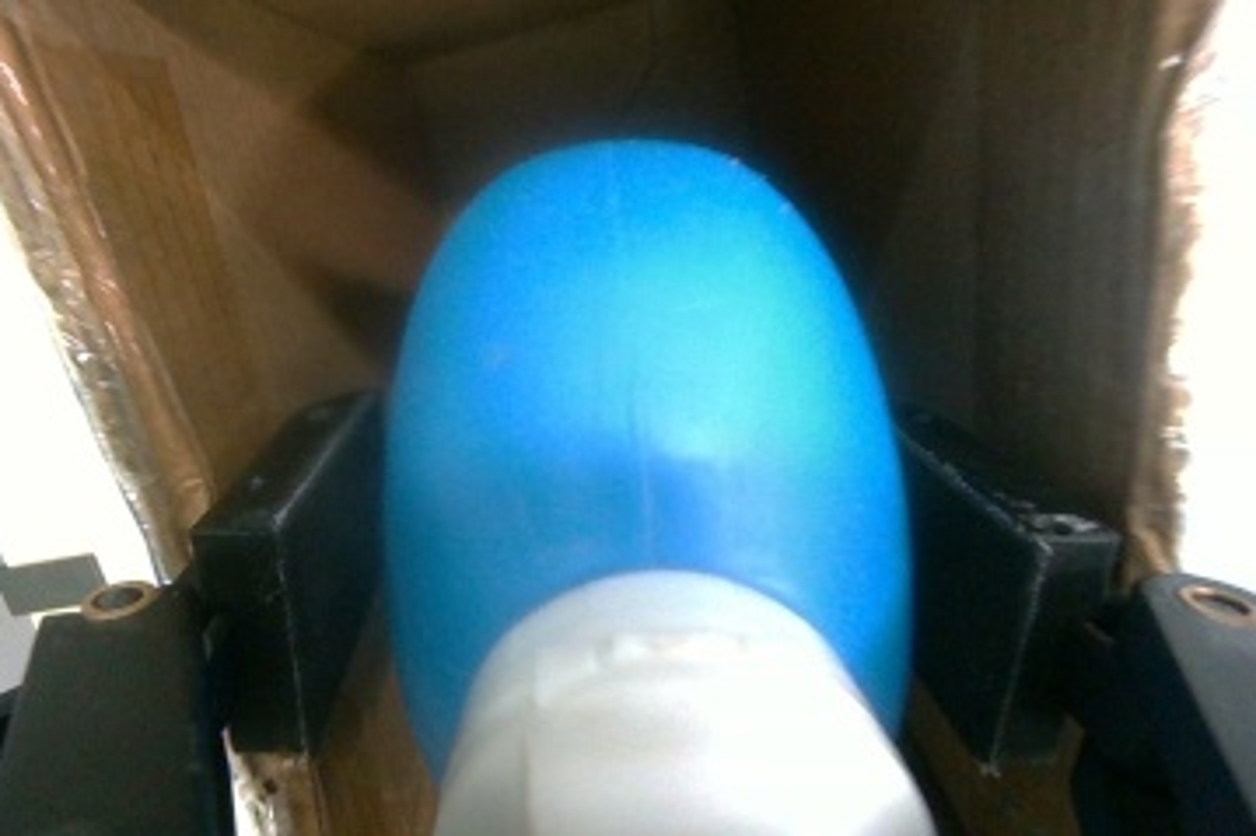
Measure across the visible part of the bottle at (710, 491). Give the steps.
Actual span ≈ 5.2 cm
Edges: (387, 516), (896, 478)
Span in the image = √((896 - 387)² + (516 - 478)²) = 510 px
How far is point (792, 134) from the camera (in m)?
0.154
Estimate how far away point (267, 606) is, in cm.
6.8
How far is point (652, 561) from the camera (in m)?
0.066
